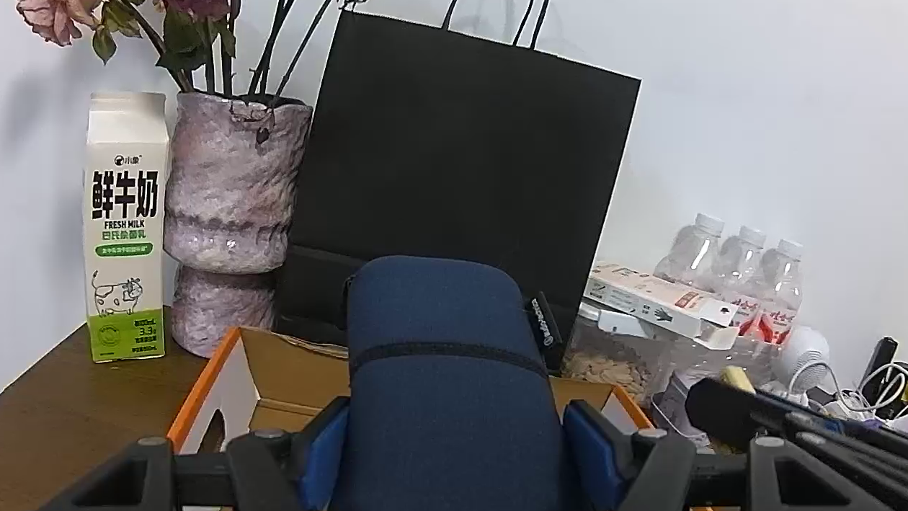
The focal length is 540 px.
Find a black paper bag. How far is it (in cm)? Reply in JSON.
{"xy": [447, 145], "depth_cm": 42.7}
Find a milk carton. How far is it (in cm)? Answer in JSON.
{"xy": [127, 145], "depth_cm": 36.5}
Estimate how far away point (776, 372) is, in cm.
58.0
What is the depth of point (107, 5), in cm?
31.4
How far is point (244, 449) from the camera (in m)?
0.092
